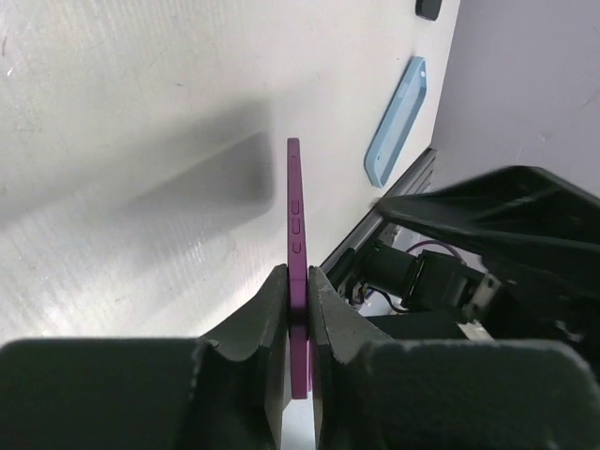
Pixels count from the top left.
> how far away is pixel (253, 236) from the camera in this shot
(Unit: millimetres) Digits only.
270
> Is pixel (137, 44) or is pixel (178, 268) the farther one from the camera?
pixel (178, 268)
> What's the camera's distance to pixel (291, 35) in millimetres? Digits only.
232
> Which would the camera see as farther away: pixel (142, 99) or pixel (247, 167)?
pixel (247, 167)
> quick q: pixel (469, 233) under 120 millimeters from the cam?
no
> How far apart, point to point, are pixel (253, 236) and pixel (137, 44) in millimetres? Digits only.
148
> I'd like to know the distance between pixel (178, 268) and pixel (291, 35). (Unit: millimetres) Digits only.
160
